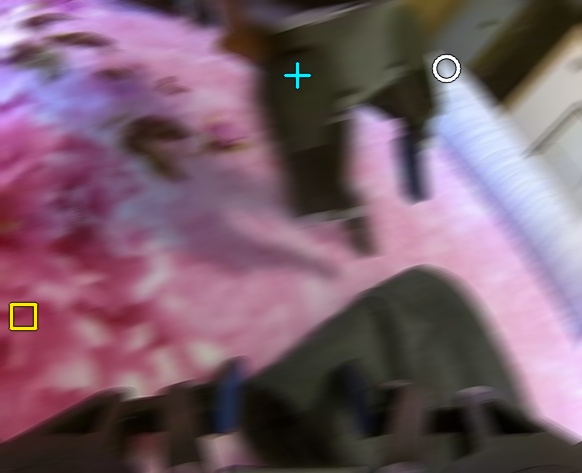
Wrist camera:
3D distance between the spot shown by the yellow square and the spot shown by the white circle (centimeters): 82.0
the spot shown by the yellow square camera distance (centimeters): 10.0
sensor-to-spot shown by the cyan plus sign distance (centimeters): 10.2
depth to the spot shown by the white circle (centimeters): 67.3
